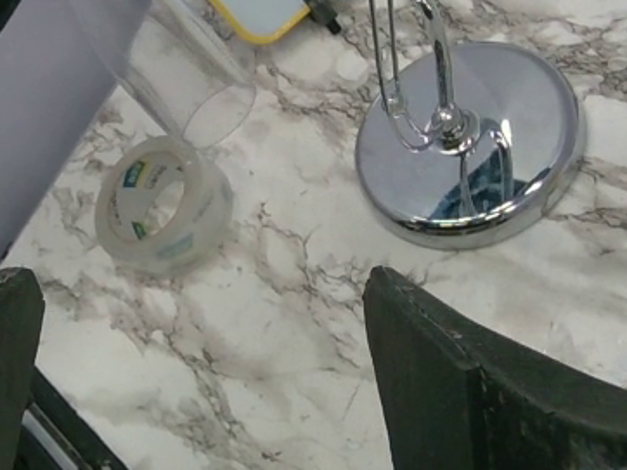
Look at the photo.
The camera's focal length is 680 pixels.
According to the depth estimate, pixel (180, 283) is 53.7 centimetres from the camera.
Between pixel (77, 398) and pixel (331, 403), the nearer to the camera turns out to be pixel (331, 403).
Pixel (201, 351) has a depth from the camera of 50.5 centimetres.
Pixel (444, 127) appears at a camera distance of 44.0 centimetres.
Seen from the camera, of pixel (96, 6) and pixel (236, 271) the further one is pixel (236, 271).
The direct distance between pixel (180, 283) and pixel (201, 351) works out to 6.2 centimetres.
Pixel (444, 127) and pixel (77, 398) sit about 35.5 centimetres from each other.
